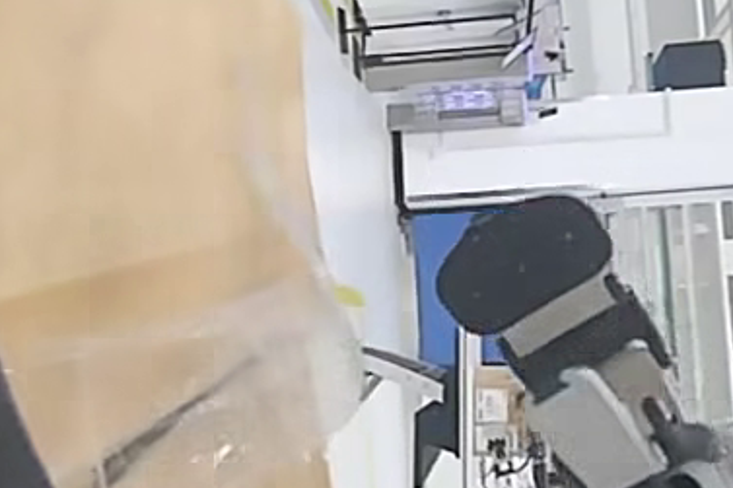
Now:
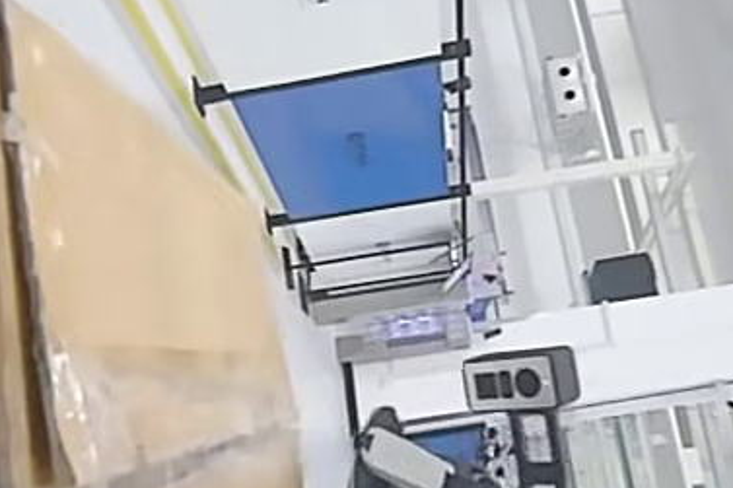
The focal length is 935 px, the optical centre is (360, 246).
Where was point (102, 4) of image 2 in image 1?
out of view
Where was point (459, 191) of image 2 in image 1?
out of view
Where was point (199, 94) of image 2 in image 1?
out of view
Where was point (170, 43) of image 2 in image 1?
out of view
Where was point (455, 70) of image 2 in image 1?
out of view
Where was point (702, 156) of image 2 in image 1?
out of view
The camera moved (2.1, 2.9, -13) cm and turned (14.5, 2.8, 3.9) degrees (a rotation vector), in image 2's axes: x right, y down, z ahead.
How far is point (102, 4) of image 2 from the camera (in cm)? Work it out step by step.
Match in image 1: out of view, so can't triangulate
Depth: about 291.9 cm
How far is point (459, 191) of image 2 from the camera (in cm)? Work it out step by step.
Match in image 1: out of view, so can't triangulate
Depth: about 516.1 cm
